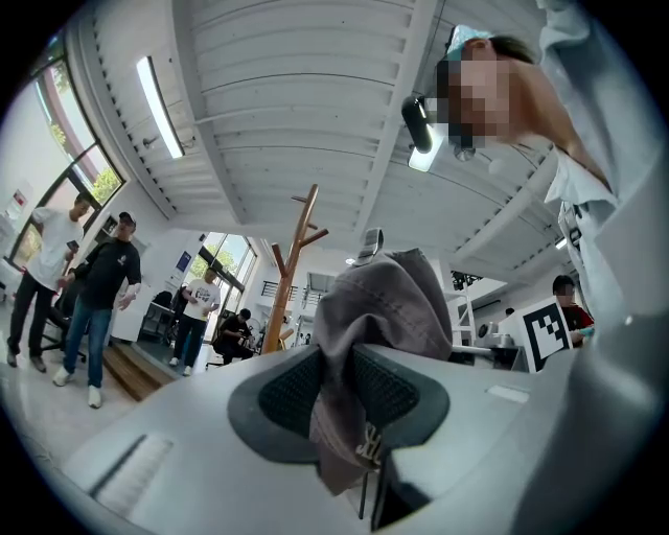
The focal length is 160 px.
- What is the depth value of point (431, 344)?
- 4.2 inches
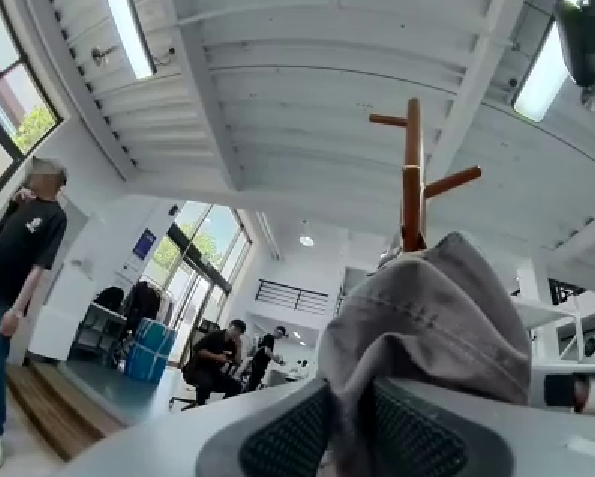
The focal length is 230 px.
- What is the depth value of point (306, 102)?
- 66.1 inches
